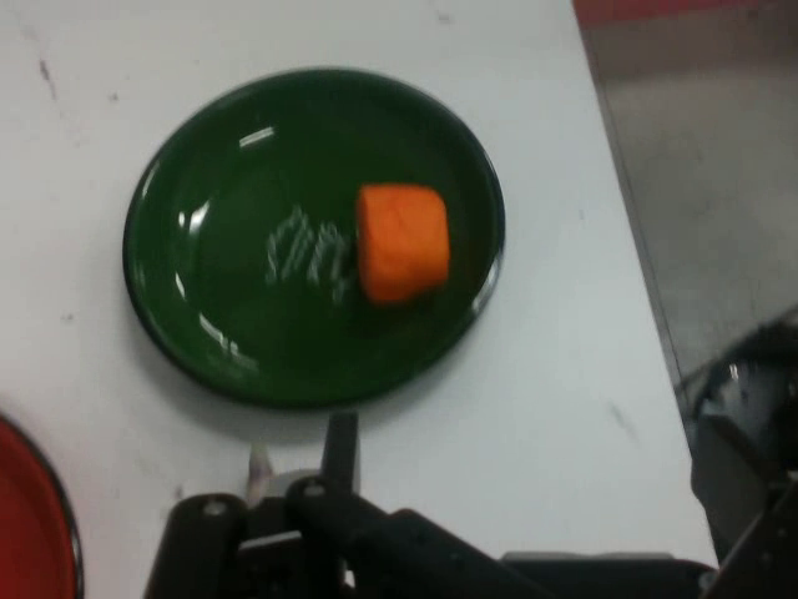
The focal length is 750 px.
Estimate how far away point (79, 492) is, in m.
0.403
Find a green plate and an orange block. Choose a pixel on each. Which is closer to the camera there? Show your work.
Green plate: at (211, 262), depth ≈ 44.6 cm
Orange block: at (402, 242), depth ≈ 39.6 cm
Comparison: 39.6 < 44.6
Closer: orange block
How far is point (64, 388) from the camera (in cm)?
42.7
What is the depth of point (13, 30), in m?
0.535
